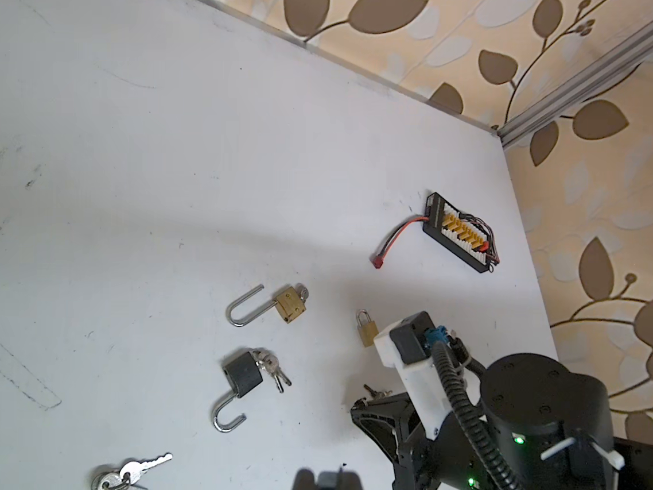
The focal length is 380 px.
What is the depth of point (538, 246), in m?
0.818
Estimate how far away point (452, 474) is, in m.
0.308
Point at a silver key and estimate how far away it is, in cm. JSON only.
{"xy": [133, 469], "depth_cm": 30.5}
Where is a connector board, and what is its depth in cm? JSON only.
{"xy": [466, 242], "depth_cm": 62.2}
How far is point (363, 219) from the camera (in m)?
0.532
